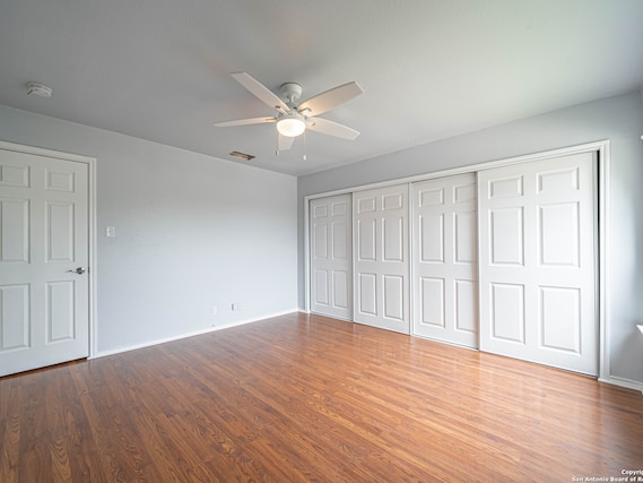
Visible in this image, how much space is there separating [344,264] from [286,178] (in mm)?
1905

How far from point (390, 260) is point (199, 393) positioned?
2911 mm

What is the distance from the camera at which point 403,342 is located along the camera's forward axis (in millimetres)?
3746

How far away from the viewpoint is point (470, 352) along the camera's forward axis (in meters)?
3.39

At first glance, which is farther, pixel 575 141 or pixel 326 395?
pixel 575 141

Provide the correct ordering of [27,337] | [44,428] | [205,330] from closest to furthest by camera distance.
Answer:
1. [44,428]
2. [27,337]
3. [205,330]

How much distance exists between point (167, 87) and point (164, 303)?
258 cm

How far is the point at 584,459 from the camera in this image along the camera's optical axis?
172 cm

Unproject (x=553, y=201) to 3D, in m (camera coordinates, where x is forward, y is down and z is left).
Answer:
(2.97, -0.39, -2.27)

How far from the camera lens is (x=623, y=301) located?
2636mm

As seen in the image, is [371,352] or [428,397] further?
[371,352]

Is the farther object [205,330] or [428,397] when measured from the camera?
[205,330]

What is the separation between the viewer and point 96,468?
1546mm

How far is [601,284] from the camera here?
107 inches

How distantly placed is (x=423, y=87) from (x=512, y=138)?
139cm

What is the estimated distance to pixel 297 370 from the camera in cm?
285

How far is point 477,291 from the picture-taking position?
11.4 ft

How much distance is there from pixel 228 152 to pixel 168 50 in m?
2.12

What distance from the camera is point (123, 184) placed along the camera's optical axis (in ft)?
10.9

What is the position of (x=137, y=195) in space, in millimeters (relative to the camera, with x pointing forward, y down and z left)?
(3430, -568, 2268)

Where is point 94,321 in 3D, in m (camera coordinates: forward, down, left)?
(3.07, 0.89, 2.52)

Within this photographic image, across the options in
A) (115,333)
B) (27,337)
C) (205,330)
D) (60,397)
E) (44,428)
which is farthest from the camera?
(205,330)

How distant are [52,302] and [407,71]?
3.96m
